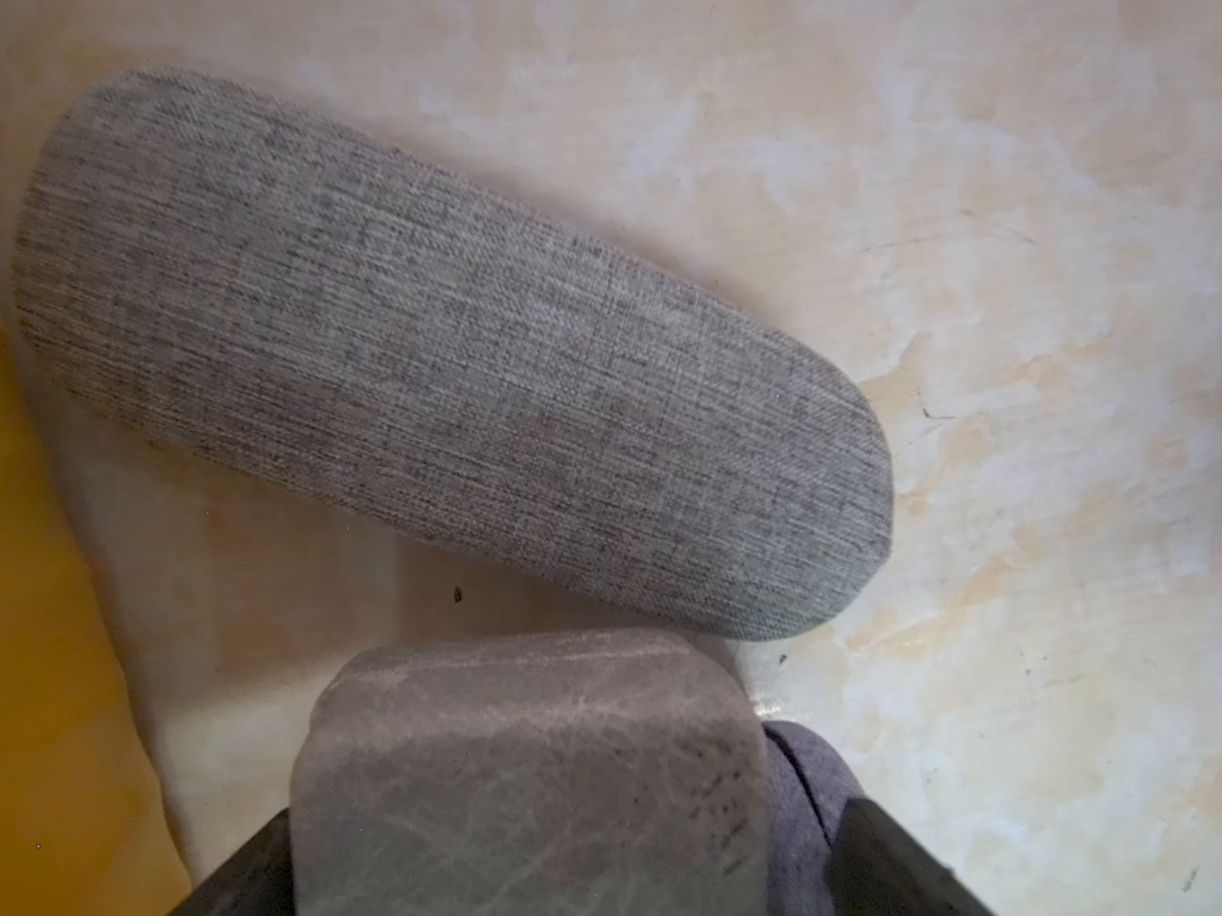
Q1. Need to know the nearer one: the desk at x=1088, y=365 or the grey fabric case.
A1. the grey fabric case

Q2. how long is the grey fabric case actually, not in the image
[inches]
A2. roughly 6.0 inches

